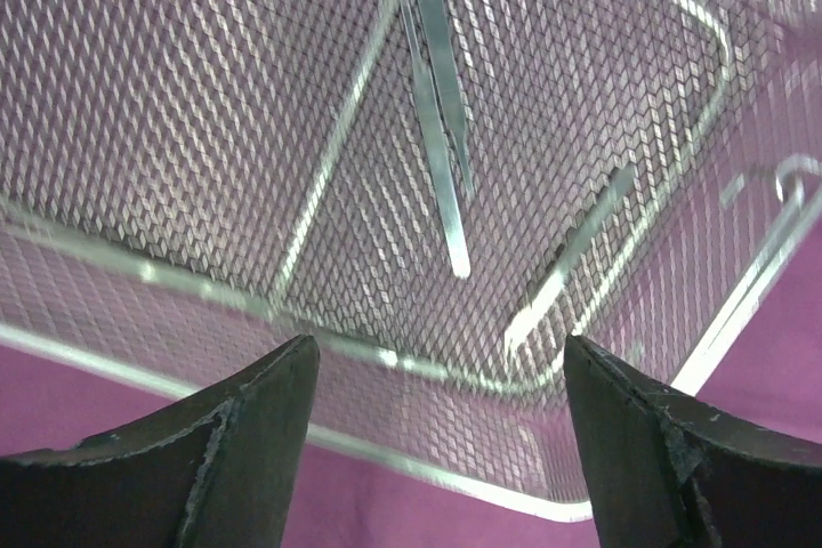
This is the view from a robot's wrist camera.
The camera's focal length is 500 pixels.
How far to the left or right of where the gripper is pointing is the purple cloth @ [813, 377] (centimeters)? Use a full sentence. Relative to the jaws, the side-to-side position of the purple cloth @ [813, 377] is 22.6 cm right.
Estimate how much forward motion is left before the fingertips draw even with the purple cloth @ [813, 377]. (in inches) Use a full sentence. Along the tool axis, the purple cloth @ [813, 377] sits beyond the tool tip by 2.4 in.
